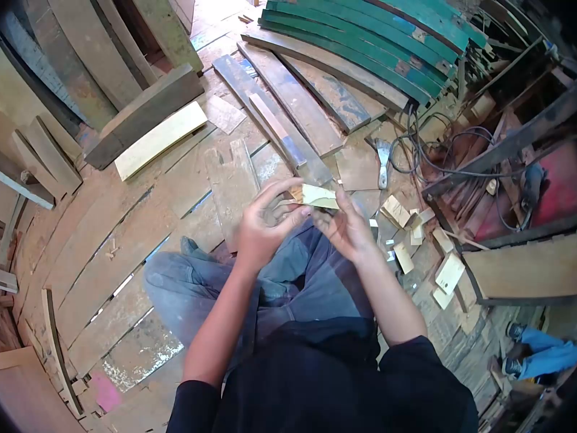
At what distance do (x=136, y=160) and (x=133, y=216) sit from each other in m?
0.219

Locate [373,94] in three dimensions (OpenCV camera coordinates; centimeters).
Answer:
(32.0, -45.0, 68.7)

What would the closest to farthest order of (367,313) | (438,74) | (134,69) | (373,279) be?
1. (373,279)
2. (367,313)
3. (438,74)
4. (134,69)

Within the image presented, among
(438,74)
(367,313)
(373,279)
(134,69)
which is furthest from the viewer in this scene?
(134,69)

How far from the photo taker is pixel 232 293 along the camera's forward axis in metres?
0.298

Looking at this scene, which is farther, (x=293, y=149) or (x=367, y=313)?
(x=293, y=149)

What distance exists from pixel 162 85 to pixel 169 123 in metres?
0.171

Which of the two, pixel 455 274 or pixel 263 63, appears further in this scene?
pixel 263 63

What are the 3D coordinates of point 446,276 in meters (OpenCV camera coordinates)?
(0.604, 0.228, 0.662)

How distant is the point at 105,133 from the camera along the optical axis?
599 millimetres

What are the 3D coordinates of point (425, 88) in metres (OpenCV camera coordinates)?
(0.500, -0.456, 0.581)

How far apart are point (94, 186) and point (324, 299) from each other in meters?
1.042

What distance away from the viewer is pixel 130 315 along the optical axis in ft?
2.051

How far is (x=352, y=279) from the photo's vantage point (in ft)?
1.545

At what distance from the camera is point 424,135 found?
2.436 feet

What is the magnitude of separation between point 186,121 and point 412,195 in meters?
0.906

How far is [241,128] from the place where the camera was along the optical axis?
30.50 inches

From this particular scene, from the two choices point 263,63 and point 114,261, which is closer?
point 114,261

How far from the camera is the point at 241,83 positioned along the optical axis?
0.757m

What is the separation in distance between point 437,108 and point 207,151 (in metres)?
1.030

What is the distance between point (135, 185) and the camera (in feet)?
2.342

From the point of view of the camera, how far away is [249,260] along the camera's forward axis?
295 millimetres

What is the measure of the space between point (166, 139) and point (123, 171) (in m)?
0.213
